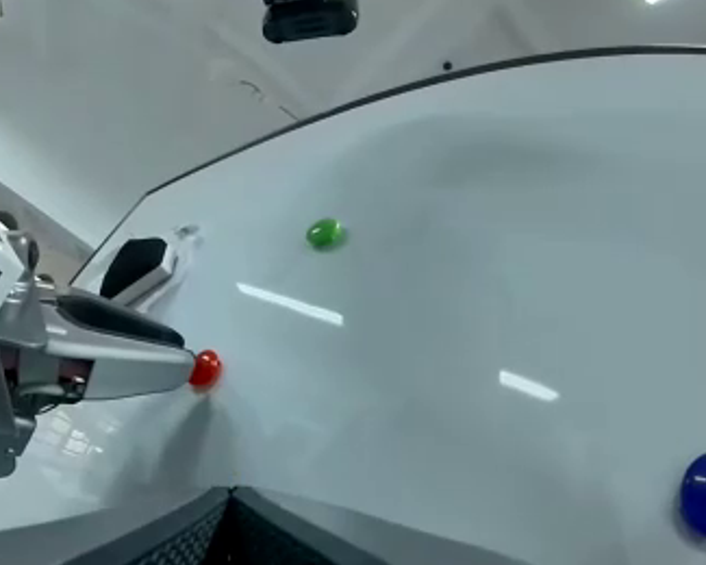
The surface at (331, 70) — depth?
The surface at (331, 70) sits about 2332 mm away.
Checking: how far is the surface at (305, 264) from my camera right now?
Looks like 262 mm.
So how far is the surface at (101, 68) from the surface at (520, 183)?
My estimate is 3822 mm.
